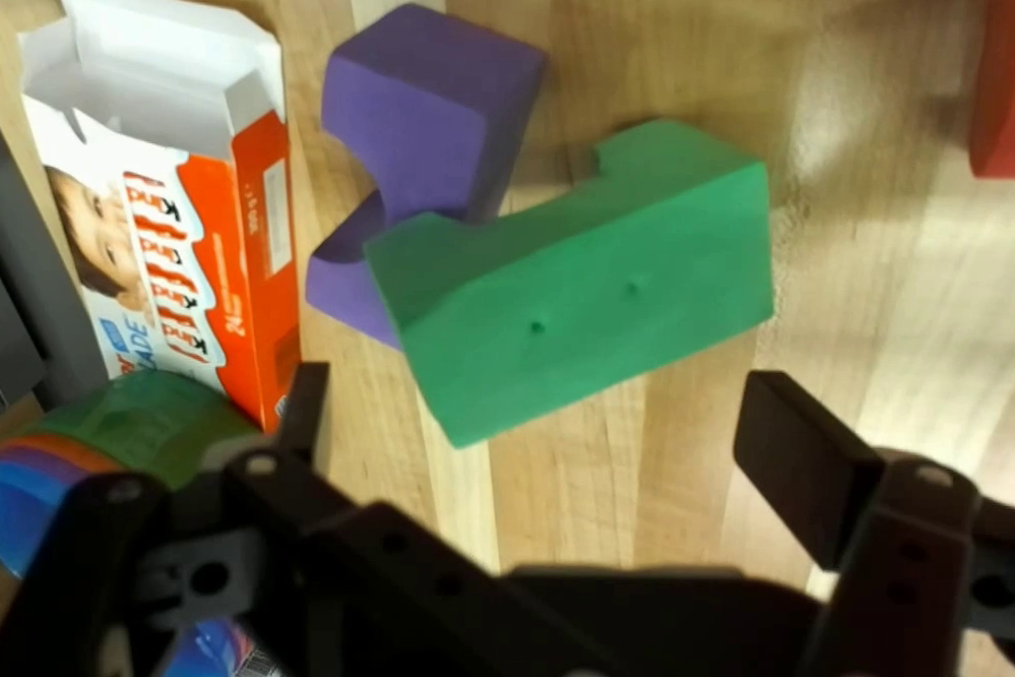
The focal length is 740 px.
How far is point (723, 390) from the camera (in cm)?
20.5
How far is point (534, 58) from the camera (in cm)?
16.5
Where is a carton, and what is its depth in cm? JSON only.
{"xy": [153, 70], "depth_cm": 22.9}
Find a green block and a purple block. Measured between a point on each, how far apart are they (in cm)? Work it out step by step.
Green block: pixel (547, 302), depth ≈ 13.7 cm
Purple block: pixel (429, 80), depth ≈ 14.9 cm
Difference across the image ≈ 4.9 cm
Depth difference = 14.9 − 13.7 = 1.2 cm
Straight-line distance = √(difference across the image² + depth difference²) = √(4.9² + 1.2²) = 5.0 cm
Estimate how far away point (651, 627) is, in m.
0.085
